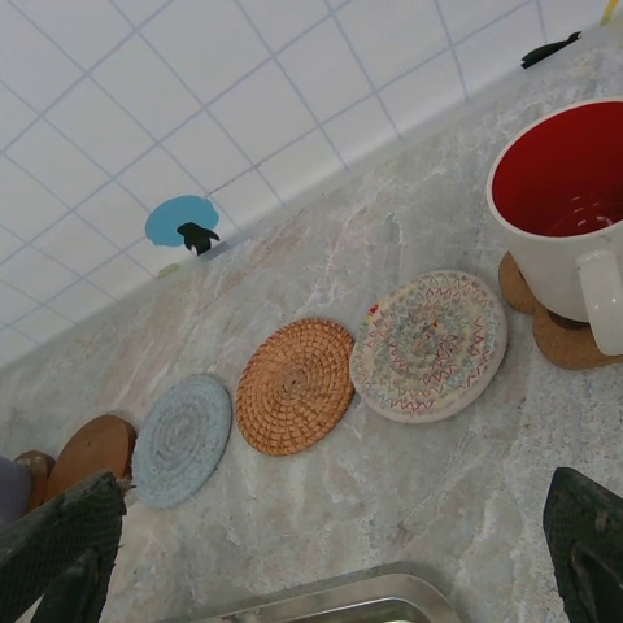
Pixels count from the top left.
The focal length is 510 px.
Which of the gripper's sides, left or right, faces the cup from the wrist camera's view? right
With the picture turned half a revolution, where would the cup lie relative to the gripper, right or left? left
